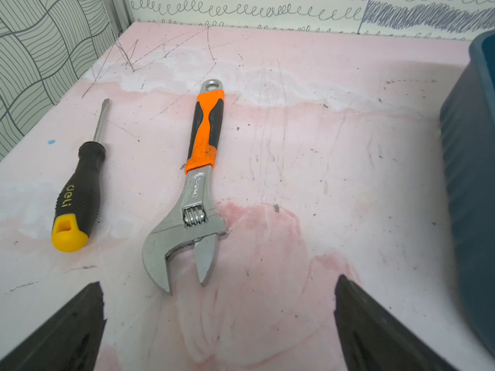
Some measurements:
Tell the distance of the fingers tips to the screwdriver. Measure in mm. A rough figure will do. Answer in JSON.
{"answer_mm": 124}
